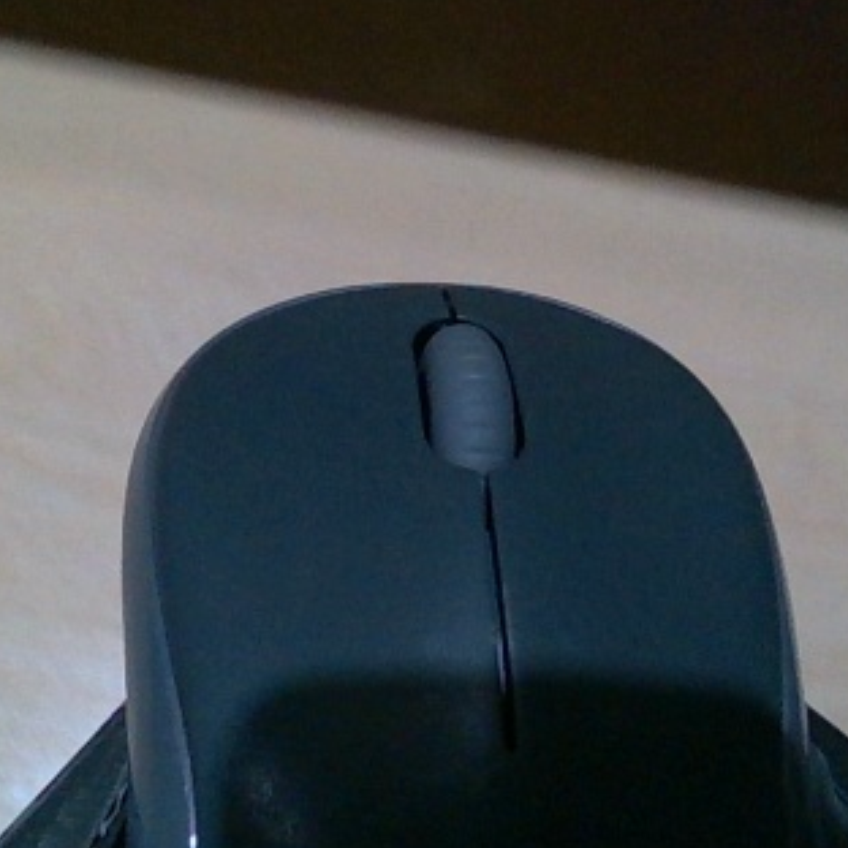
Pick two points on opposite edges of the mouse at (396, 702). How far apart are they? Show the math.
True size ≈ 5.2 cm
Edge pixels: (126, 702), (803, 702)
Size in pixels = 803 - 126 = 677 px
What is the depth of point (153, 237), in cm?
22.9
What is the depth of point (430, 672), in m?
0.08
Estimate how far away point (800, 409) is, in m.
0.22
